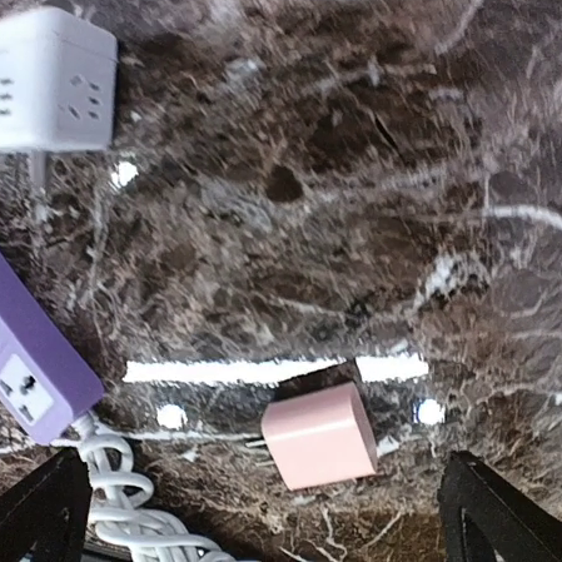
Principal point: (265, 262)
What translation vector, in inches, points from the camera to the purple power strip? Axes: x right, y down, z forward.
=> -5.2, 1.7, 7.7
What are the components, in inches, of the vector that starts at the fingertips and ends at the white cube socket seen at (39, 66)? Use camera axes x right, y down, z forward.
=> -3.4, -5.0, 1.7
